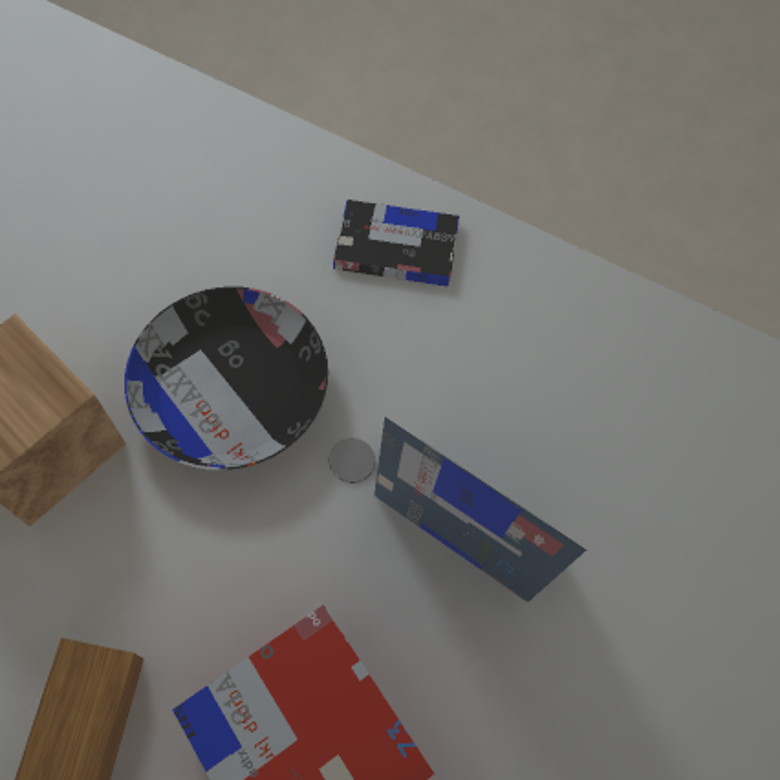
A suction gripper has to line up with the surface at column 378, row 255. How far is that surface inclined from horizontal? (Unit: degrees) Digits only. 0
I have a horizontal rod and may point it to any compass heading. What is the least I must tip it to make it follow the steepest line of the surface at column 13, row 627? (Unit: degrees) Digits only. 0
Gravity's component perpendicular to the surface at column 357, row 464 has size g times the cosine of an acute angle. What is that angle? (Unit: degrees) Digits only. 0
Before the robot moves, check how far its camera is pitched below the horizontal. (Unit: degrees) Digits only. 65
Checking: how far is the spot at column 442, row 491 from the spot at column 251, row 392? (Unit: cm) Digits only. 12
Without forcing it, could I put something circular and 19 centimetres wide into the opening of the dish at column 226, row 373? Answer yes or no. No
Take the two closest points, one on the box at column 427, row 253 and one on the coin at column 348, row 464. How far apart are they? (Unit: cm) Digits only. 10
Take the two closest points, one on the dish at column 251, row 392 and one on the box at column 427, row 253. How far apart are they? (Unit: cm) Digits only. 4
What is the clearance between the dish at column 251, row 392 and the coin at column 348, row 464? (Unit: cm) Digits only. 2
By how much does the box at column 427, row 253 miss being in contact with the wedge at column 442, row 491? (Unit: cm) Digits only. 10
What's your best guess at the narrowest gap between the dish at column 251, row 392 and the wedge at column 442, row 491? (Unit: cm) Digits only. 4
